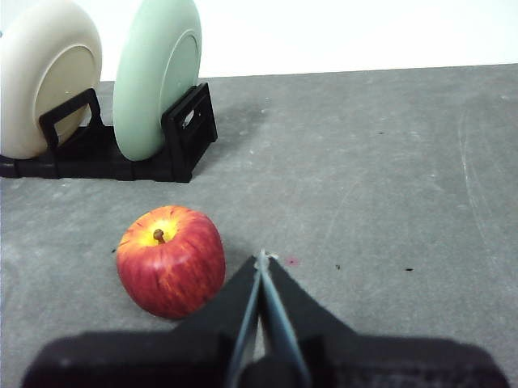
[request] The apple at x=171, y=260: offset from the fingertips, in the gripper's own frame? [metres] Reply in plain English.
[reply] Move 0.057m left, 0.047m down and 0.077m forward.
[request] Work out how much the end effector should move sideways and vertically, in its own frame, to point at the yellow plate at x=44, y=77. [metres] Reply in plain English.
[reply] The gripper should go 0.231m left and 0.047m up.
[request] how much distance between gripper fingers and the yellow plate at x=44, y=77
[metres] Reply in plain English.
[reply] Estimated at 0.372m.
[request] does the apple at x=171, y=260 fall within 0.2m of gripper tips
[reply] Yes
